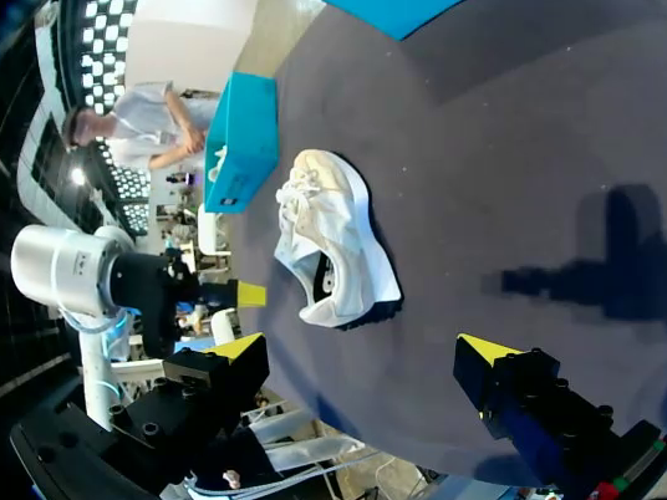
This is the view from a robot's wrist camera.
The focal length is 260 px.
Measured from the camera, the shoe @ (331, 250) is 0.308 metres away.
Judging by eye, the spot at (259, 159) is 0.585 metres from the camera.
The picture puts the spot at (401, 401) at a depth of 0.336 metres.
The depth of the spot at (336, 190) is 0.346 metres.
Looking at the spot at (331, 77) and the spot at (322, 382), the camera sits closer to the spot at (331, 77).
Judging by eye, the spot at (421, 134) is 0.284 metres from the camera.
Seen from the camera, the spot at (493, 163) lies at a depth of 0.215 metres.
